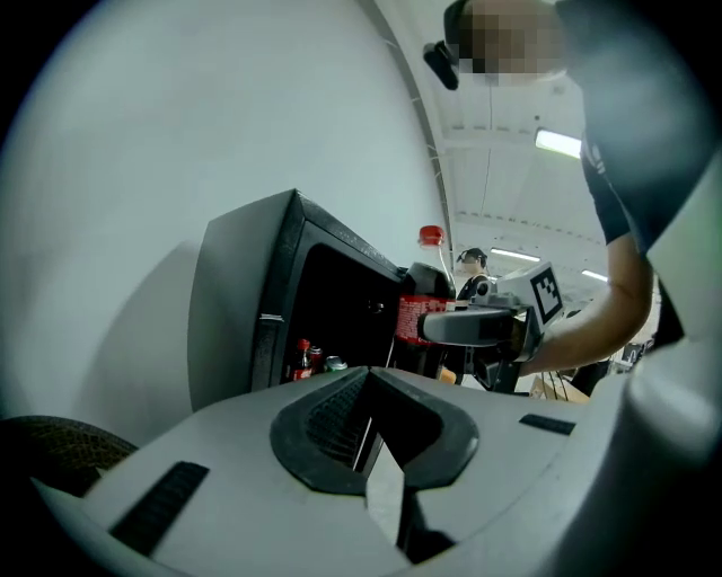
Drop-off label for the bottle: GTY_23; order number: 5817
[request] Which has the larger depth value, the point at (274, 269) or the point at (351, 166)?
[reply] point at (351, 166)
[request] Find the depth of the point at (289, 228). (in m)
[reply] 0.134
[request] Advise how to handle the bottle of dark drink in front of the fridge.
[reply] Keep it upright, avoid shaking
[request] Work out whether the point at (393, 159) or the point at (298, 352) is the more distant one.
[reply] point at (393, 159)
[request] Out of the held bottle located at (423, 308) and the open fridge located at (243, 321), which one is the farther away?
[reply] held bottle
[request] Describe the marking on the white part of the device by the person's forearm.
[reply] It has a black-and-white square marker made of blocky shapes.
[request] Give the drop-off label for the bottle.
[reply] The drop-off label for the bottle is GTY_23.
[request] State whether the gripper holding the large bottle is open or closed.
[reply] Closed around the bottle
